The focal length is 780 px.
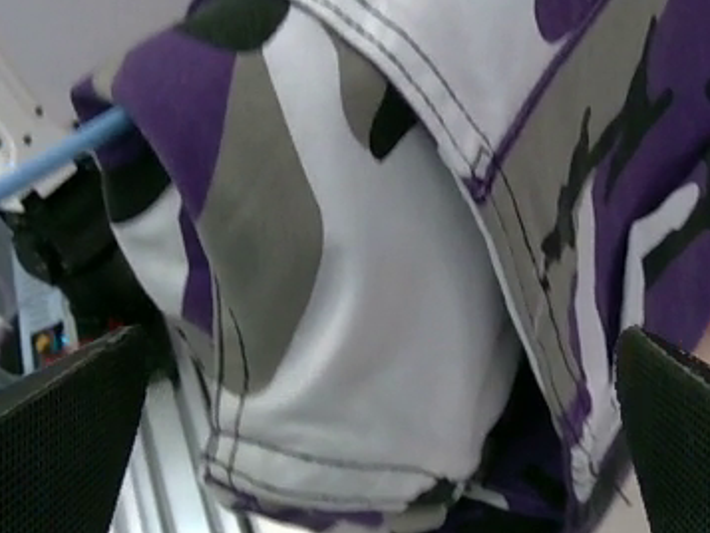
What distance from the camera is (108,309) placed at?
0.63m

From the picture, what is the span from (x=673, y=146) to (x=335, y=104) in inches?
5.83

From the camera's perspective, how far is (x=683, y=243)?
0.870ft

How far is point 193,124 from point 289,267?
3.5 centimetres

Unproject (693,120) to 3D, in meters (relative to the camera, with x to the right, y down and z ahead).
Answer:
(0.115, -0.050, 0.256)

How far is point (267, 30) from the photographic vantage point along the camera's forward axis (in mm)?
151

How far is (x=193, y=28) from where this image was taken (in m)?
0.15

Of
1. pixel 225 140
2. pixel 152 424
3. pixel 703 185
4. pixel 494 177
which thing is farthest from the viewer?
pixel 152 424

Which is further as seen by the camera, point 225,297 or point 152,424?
point 152,424

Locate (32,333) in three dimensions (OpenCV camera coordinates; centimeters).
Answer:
(-27.1, 5.6, 67.2)

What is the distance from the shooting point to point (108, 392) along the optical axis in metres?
0.13

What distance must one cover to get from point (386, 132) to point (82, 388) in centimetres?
7.9

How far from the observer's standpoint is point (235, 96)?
0.15 metres

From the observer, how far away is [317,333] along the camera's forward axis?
0.550ft

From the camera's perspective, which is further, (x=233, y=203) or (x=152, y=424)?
(x=152, y=424)

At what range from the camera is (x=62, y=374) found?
116 millimetres

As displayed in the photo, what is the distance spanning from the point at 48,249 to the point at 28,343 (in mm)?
136

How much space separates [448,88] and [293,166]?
0.130ft

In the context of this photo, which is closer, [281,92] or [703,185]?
[281,92]

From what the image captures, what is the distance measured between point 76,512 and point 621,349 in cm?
9.8

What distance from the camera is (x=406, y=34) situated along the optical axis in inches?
6.29

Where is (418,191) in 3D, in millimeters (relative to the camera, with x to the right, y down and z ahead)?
(14, -17, 173)

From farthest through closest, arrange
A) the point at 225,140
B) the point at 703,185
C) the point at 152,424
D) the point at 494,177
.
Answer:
the point at 152,424, the point at 703,185, the point at 494,177, the point at 225,140
